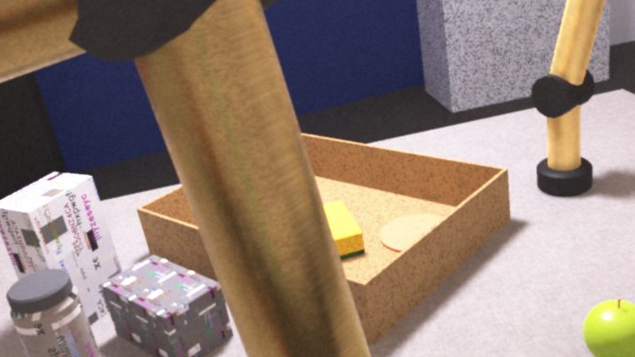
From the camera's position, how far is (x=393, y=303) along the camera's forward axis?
733mm

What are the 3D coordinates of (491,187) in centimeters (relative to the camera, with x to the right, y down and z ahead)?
(21.8, 1.1, 85.3)

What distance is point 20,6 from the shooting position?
0.28m

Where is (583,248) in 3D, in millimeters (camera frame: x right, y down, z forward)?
(320, 85, 816)

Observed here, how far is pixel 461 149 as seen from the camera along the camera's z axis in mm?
1150

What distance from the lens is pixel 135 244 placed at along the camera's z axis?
3.352ft

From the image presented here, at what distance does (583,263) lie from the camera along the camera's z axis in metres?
0.79

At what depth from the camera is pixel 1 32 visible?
287 millimetres

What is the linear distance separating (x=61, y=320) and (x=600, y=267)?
0.57 meters

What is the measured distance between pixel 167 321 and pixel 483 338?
32.2 cm

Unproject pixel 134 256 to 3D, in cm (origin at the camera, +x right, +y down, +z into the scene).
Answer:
(-25.8, 11.0, 98.9)

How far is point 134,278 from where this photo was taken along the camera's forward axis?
785 millimetres

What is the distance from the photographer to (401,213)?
96.8cm

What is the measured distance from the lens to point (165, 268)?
0.80 metres

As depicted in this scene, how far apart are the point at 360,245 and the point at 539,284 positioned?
0.746 feet
